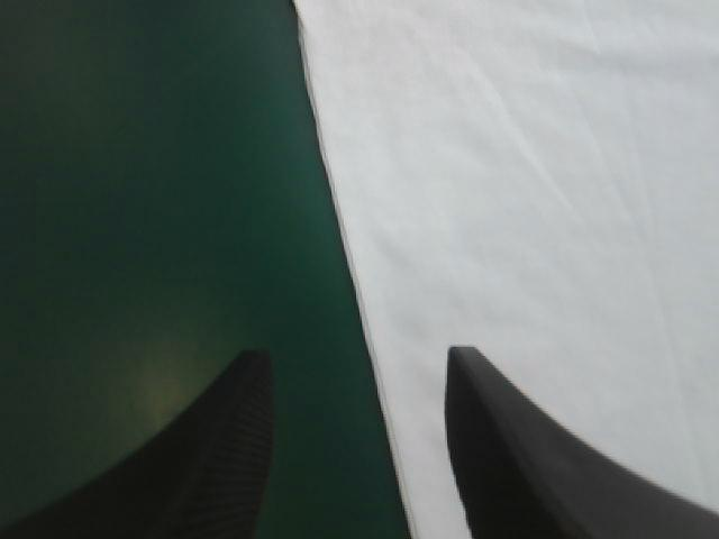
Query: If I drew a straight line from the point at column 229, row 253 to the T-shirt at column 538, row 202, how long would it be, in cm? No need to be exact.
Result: The distance is about 14 centimetres.
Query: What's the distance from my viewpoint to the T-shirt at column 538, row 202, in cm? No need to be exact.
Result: Somewhere near 25 centimetres.
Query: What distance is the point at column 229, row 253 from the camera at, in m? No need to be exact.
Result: Depth: 0.25 metres.
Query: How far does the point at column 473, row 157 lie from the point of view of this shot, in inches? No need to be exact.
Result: Around 10 inches.
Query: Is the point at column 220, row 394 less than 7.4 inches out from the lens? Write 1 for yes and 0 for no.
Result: 1
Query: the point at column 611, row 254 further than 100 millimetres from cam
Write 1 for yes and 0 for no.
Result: 1
